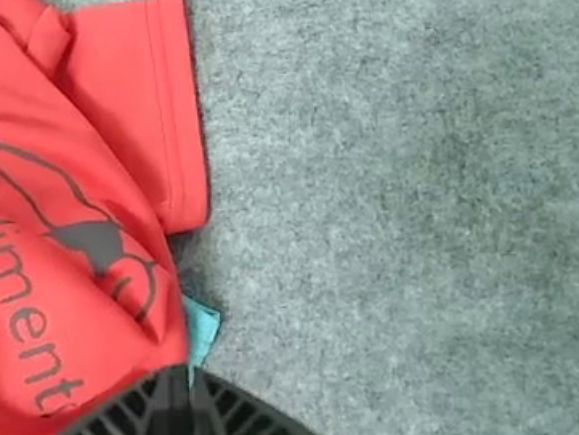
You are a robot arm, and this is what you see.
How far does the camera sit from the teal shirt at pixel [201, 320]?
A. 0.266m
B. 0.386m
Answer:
A. 0.266m
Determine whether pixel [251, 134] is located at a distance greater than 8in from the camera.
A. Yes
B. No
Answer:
A. Yes
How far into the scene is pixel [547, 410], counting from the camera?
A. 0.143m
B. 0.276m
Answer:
B. 0.276m
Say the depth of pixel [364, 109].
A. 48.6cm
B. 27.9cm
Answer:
B. 27.9cm
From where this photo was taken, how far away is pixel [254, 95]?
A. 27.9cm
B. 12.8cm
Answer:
A. 27.9cm
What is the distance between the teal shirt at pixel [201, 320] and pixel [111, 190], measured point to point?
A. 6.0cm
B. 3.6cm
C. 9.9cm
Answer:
A. 6.0cm
